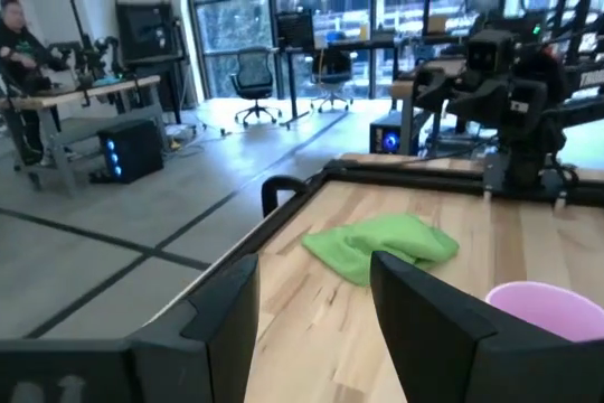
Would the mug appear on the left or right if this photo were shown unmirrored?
Right

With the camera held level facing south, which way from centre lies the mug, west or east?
West

